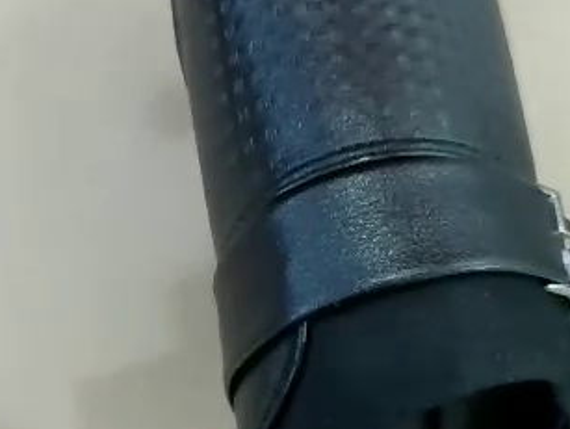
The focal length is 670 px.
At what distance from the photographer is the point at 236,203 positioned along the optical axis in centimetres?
11.4

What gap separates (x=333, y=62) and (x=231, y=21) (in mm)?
22

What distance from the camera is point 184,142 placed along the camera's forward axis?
0.757ft

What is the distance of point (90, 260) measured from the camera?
0.230m

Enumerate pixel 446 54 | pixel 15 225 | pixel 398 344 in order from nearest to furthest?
pixel 398 344
pixel 446 54
pixel 15 225

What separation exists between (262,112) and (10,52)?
144mm

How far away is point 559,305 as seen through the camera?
4.15 inches

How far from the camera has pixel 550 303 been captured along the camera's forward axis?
103mm

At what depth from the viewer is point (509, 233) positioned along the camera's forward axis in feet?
0.342

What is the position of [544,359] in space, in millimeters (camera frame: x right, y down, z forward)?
(41, 22, 98)

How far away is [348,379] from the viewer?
96mm

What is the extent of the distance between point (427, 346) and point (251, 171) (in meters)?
0.041

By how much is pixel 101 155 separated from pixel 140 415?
0.096m

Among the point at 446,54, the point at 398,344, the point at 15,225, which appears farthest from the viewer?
the point at 15,225

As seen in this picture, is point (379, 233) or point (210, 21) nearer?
point (379, 233)

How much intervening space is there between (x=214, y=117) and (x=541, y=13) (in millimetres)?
176

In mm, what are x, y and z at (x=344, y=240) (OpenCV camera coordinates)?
(9, 4, 101)

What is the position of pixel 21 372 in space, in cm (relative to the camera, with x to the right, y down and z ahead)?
(-9.7, 5.7, 23.0)

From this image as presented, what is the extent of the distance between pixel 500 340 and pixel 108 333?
0.554 feet

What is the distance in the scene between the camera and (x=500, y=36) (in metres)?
0.130

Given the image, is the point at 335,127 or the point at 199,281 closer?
the point at 335,127

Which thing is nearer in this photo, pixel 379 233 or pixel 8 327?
pixel 379 233

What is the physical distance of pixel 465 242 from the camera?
10.1 centimetres
